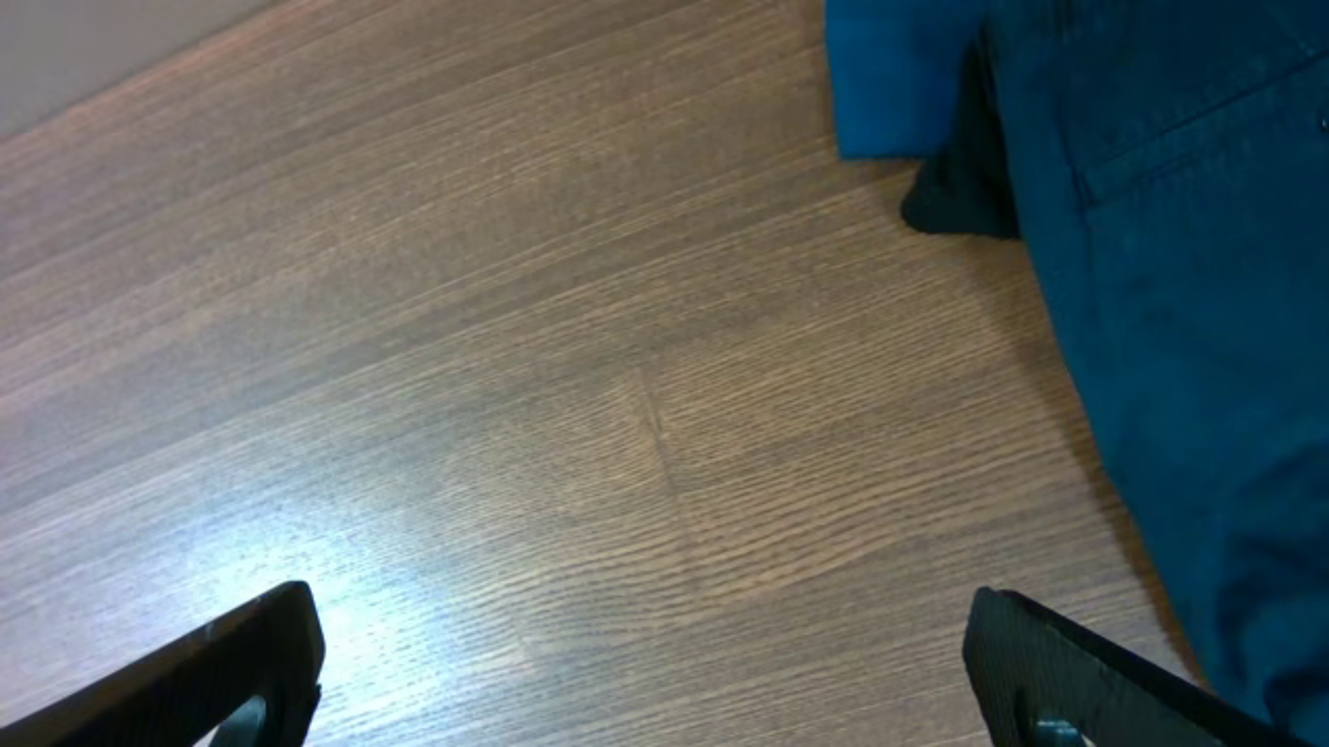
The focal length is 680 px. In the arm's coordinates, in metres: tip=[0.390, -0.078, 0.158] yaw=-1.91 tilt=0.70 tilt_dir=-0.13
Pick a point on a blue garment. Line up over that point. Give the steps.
Blue garment: pixel (898, 40)
Where the gripper would land: (738, 575)
Gap right in the picture ~ 0.073 m
Gap up in the picture ~ 0.216 m
Picture right, in the arm's axes = (cos(yaw), sin(yaw)) = (cos(-1.91), sin(-1.91)) = (-0.333, -0.943)
Picture up, in the arm's axes = (-sin(yaw), cos(yaw)) = (0.943, -0.333)
Move = gap right * picture right + gap up * picture up = 0.073 * (-0.333, -0.943) + 0.216 * (0.943, -0.333) = (0.179, -0.141) m
Goal = tip + move = (0.390, -0.078) + (0.179, -0.141) = (0.569, -0.219) m
Distance to move = sqrt(0.179**2 + (-0.141)**2) = 0.228 m
Lined up before the move (within 0.02 m)? 0.228 >= 0.02, so no
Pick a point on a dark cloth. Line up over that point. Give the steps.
Dark cloth: pixel (1165, 92)
Where the gripper would land: (738, 575)
Gap right in the picture ~ 0.150 m
Gap up in the picture ~ 0.158 m
Picture right, in the arm's axes = (cos(yaw), sin(yaw)) = (cos(-1.91), sin(-1.91)) = (-0.333, -0.943)
Picture up, in the arm's axes = (-sin(yaw), cos(yaw)) = (0.943, -0.333)
Move = gap right * picture right + gap up * picture up = 0.150 * (-0.333, -0.943) + 0.158 * (0.943, -0.333) = (0.099, -0.194) m
Goal = tip + move = (0.390, -0.078) + (0.099, -0.194) = (0.489, -0.272) m
Distance to move = sqrt(0.099**2 + (-0.194)**2) = 0.218 m
Lined up before the move (within 0.02 m)? 0.218 >= 0.02, so no
